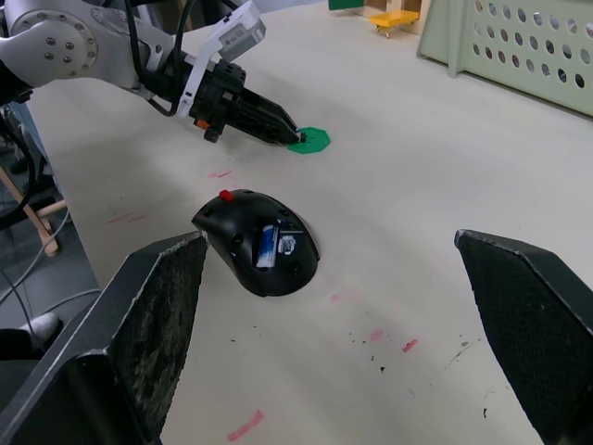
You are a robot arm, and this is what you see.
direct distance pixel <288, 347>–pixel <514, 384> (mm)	150
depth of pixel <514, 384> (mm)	77
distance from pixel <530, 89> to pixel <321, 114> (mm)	245
